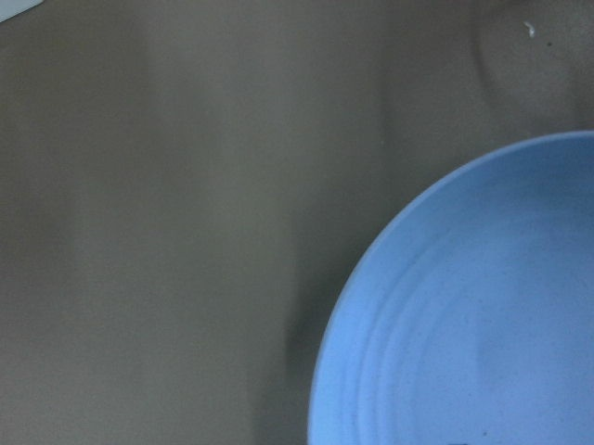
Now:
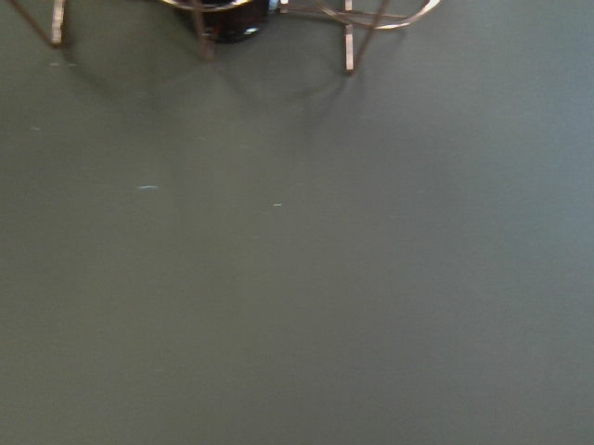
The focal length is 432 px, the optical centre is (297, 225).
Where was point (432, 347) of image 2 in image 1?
out of view
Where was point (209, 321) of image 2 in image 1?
out of view
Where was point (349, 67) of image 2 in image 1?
out of view
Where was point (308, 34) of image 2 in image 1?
out of view
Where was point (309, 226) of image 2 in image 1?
out of view
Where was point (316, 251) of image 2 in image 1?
out of view
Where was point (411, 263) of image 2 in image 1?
out of view
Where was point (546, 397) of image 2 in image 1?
out of view
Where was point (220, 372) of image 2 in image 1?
out of view
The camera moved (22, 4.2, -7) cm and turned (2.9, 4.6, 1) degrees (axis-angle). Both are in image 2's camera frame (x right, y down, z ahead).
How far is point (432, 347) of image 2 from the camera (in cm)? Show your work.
In image 1: out of view, so can't triangulate
Depth by eye ≈ 27.3 cm
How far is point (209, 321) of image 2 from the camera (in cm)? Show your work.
In image 1: out of view, so can't triangulate
Depth by eye ≈ 26.5 cm
